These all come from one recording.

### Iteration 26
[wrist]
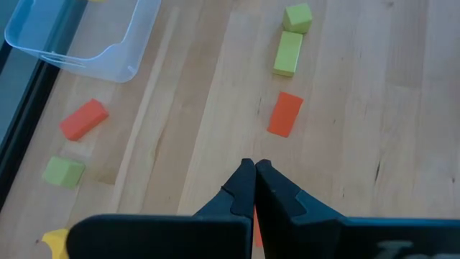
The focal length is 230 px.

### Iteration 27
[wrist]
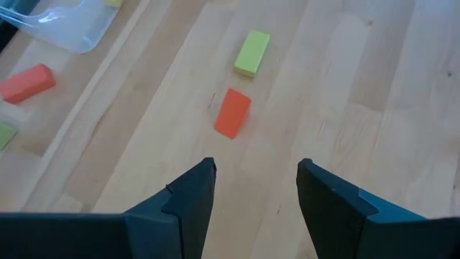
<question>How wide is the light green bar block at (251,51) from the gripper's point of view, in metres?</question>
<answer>0.032</answer>

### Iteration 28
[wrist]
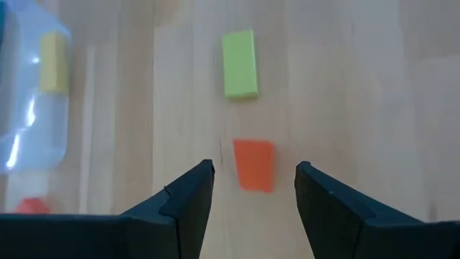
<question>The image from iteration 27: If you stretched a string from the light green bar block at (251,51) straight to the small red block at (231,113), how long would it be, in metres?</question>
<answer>0.093</answer>

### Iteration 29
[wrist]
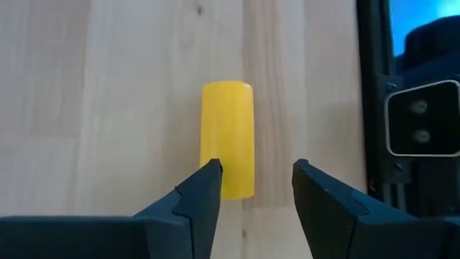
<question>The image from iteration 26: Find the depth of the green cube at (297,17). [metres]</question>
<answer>0.327</answer>
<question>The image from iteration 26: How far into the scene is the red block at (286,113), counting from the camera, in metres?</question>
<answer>0.305</answer>
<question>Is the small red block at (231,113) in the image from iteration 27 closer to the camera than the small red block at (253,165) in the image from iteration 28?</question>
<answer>no</answer>
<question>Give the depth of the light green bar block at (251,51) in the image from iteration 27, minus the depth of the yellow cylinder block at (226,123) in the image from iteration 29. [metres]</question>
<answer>0.189</answer>
